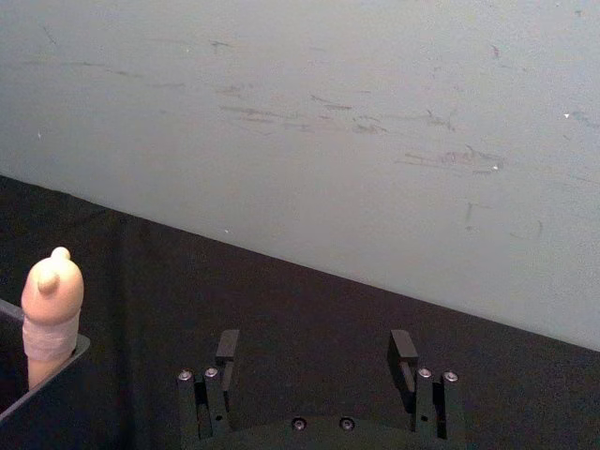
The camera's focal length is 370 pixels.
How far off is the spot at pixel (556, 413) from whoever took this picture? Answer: 28.4 cm.
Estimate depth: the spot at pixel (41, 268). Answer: 11.4 cm.
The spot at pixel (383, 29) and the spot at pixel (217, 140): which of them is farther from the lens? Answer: The spot at pixel (217, 140).
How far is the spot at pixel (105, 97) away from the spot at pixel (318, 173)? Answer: 27.0 cm.
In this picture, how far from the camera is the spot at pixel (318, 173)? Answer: 38.0 cm.
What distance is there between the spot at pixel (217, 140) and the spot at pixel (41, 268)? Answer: 30.8 cm.
